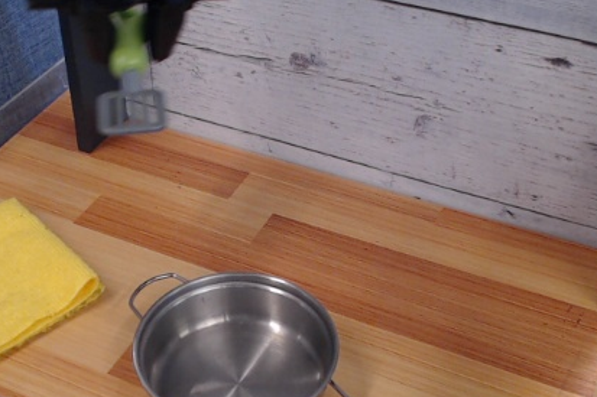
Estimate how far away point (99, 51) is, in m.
0.445
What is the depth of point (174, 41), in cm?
44.8
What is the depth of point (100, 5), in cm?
41.4
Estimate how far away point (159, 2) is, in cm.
42.3
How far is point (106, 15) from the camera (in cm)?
41.7
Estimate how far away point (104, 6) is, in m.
0.414
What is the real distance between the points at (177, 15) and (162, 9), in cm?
0.9
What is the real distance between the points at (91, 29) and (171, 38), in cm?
4.1
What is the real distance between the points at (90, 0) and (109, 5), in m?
0.016
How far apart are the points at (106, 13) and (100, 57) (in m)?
0.038
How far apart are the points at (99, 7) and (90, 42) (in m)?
0.027
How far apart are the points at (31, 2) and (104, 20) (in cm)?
3.5
